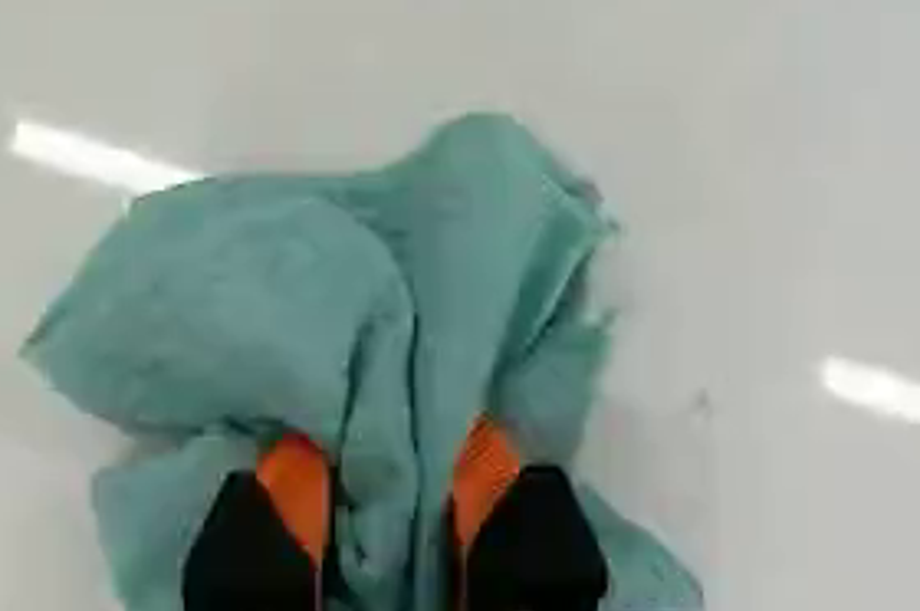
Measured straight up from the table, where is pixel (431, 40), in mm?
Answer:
0 mm
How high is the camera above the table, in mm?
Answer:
211 mm
